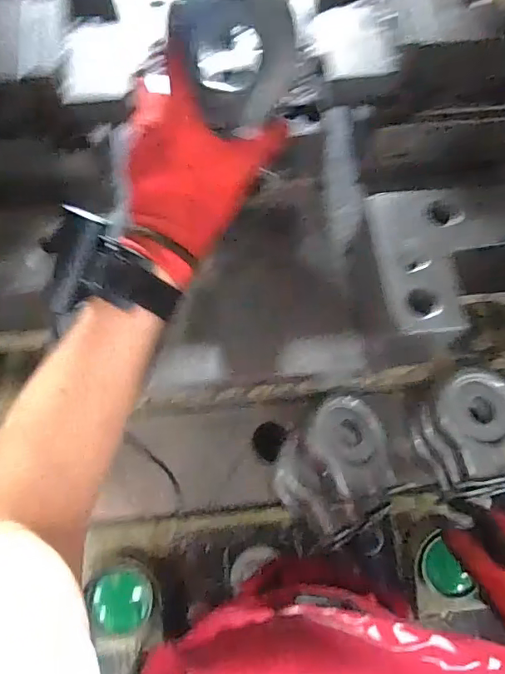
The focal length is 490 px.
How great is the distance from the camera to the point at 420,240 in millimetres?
418

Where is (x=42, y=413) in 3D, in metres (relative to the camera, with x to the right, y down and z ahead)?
(-0.124, 0.045, 0.286)

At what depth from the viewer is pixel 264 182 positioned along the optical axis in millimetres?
529

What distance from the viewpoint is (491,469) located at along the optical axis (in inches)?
19.53

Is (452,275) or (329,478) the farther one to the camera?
(329,478)

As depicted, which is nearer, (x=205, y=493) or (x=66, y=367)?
(x=66, y=367)

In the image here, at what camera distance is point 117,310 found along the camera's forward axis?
0.300 meters

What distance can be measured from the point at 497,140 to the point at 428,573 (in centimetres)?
45.8

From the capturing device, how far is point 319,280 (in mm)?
512

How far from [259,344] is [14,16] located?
1.254 ft

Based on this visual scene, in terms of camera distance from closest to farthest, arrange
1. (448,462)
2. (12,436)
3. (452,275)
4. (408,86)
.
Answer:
(12,436) → (452,275) → (408,86) → (448,462)

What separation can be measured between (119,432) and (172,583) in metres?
0.314

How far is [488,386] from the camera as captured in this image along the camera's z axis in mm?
528

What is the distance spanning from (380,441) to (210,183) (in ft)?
1.189

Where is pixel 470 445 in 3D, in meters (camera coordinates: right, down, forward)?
(0.223, 0.112, 0.507)

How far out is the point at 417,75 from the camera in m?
0.466

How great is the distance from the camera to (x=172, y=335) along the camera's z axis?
0.502 metres

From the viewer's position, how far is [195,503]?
0.569 metres

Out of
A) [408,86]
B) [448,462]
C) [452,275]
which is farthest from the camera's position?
[448,462]

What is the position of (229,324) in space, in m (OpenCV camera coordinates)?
(-0.025, -0.013, 0.512)

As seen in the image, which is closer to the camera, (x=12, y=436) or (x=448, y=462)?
(x=12, y=436)

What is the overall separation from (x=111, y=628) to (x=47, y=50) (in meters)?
0.607

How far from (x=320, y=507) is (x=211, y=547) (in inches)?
5.48
